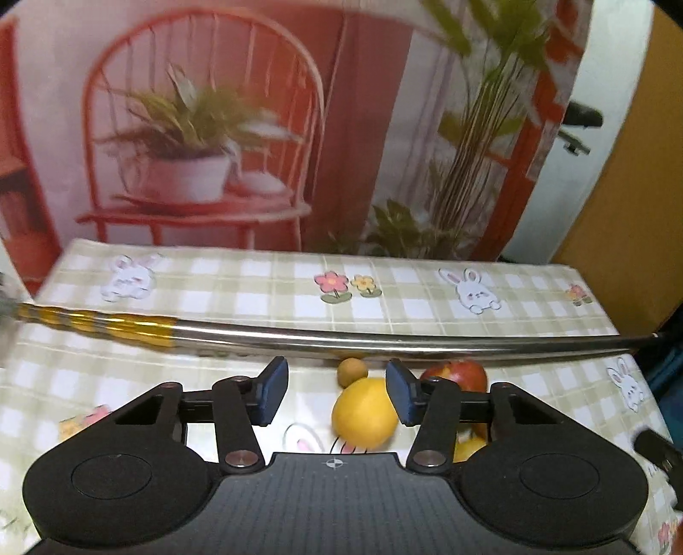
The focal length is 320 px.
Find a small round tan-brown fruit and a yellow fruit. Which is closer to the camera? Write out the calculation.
Small round tan-brown fruit: at (352, 369), depth ≈ 28.2 cm
Yellow fruit: at (363, 415), depth ≈ 22.6 cm
Comparison: 22.6 < 28.2
Closer to the camera: yellow fruit
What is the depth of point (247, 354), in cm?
29.6
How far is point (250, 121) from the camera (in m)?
0.435
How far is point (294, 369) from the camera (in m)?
0.298
